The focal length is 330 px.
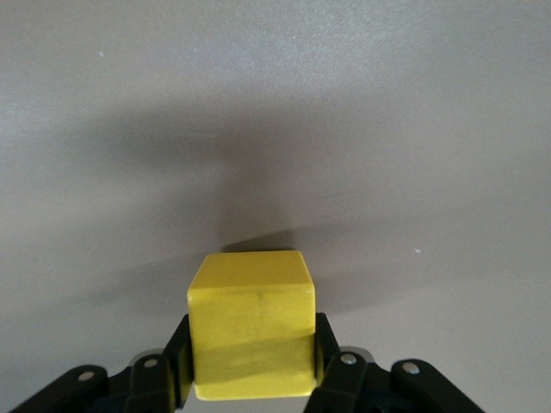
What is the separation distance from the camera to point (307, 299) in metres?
0.137

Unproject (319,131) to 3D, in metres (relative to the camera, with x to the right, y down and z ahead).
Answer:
(0.022, -0.039, 0.170)

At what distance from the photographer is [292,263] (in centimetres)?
16.2

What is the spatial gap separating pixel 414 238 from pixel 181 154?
0.138 meters

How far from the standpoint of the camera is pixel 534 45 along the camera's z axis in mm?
158

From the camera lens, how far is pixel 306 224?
18.7cm

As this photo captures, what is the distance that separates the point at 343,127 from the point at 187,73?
0.081m

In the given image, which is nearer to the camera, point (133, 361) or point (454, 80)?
point (133, 361)

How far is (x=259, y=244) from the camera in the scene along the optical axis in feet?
0.629

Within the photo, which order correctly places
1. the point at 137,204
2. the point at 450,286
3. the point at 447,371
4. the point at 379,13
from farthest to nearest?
the point at 447,371
the point at 450,286
the point at 137,204
the point at 379,13

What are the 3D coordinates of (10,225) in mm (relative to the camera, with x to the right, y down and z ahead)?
(-149, 10, 184)

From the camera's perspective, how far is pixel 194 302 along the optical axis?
135 mm

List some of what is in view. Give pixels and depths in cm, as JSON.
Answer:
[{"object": "yellow block", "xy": [251, 333], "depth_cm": 13.7}]

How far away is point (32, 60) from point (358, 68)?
0.510ft

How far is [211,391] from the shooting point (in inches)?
5.46

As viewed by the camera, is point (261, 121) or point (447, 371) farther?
point (447, 371)

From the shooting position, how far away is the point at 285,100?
0.165m

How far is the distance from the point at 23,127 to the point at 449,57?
0.702 feet
